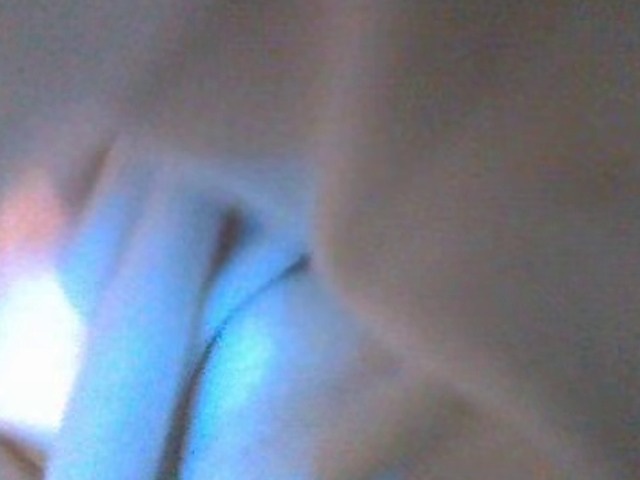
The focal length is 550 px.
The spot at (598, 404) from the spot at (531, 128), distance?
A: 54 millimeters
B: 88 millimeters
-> A
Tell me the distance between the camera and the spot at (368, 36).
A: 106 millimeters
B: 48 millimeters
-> A
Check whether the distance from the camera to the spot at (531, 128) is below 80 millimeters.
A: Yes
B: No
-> B
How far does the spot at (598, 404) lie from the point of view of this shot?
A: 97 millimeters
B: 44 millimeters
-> A
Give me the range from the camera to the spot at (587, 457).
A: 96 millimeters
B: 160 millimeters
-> A
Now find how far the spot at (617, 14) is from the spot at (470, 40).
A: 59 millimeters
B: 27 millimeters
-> B
